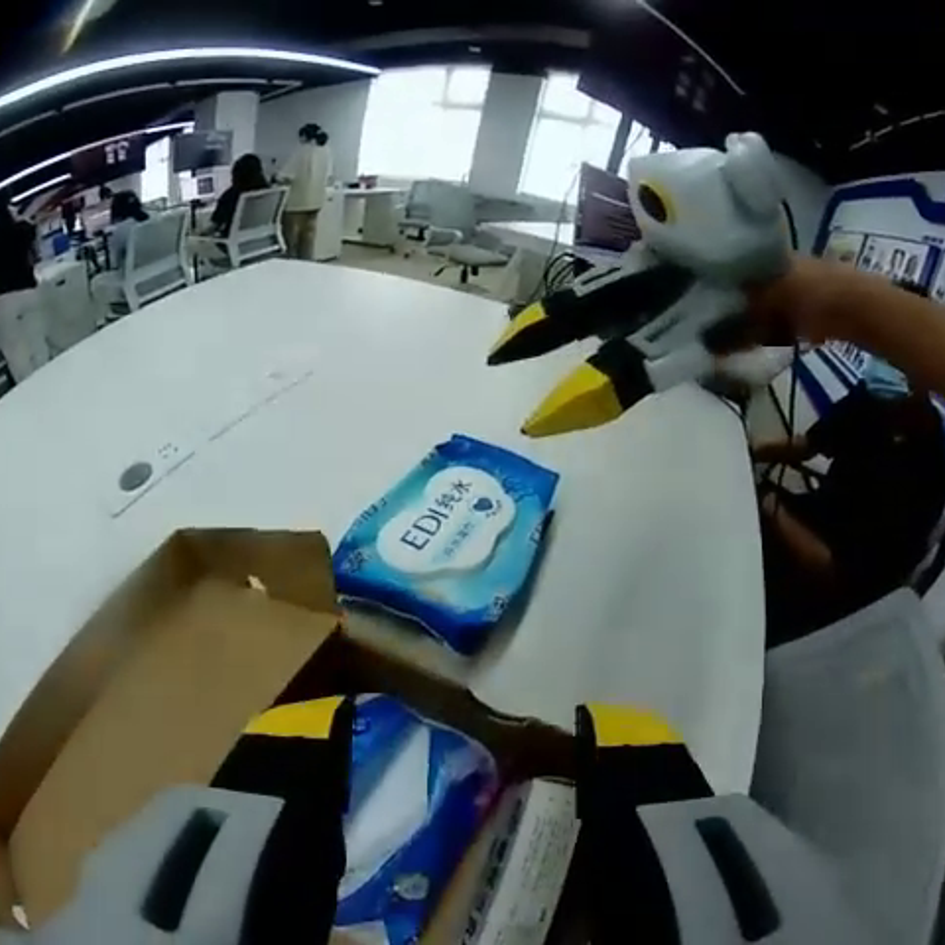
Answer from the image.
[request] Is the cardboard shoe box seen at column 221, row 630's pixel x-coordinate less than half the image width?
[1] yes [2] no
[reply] 1
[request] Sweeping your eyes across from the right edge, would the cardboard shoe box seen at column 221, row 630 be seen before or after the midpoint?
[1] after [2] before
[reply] 1
